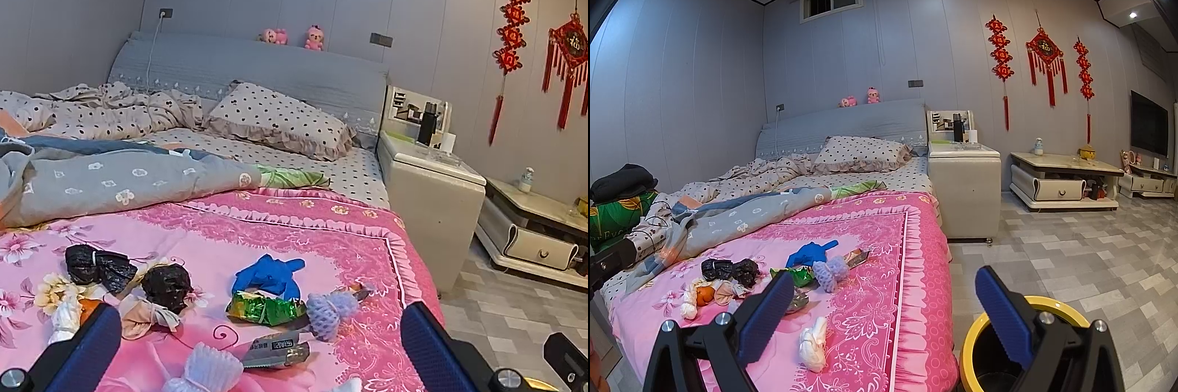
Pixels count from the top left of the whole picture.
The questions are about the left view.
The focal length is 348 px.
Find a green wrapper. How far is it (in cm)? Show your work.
Pixel: (261, 307)
Edges: (229, 302), (304, 316)
Span in pixels = sqrt((304 - 229)**2 + (316 - 302)**2) = 76 px
True span ~ 10.5 cm
Distance = focal length * true span / span in pixels = 348 * 10.5 / 76 = 48.1 cm
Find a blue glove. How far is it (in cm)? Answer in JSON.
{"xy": [268, 275], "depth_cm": 54.4}
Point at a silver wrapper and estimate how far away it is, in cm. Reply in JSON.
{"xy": [276, 349], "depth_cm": 35.9}
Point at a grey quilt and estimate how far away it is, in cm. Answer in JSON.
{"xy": [80, 189], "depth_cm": 73.9}
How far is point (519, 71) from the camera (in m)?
1.94
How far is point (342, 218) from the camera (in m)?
0.85
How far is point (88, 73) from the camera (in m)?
2.15
